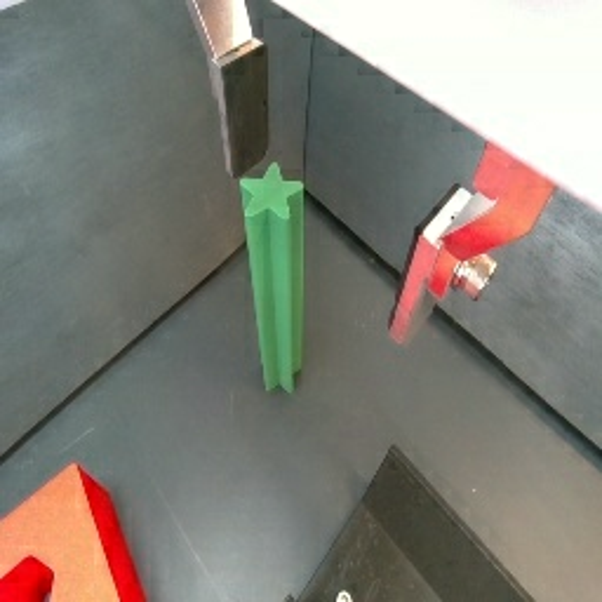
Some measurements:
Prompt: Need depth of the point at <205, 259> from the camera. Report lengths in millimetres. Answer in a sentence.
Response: The point at <205, 259> sits about 356 mm away.

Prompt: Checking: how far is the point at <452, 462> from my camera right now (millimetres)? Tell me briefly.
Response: Estimated at 282 mm.

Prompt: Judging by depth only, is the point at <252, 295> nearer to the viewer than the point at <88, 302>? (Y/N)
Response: N

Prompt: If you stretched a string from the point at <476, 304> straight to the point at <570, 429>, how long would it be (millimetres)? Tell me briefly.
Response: Roughly 102 mm.

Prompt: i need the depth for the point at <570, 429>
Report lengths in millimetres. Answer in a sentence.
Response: It's 292 mm away.

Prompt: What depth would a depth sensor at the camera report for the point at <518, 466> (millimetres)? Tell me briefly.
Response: Looks like 280 mm.

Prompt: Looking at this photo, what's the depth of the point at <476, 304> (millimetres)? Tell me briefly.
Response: 317 mm.

